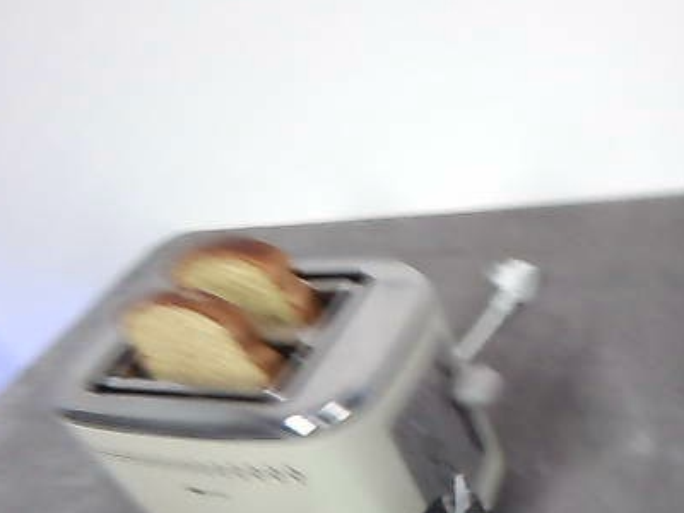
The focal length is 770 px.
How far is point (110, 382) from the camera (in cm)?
49.3
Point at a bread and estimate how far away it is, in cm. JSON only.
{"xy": [195, 339], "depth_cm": 45.6}
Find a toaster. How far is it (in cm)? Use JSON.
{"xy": [286, 484], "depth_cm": 43.5}
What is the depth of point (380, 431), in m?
0.422
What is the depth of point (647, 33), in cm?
70.4
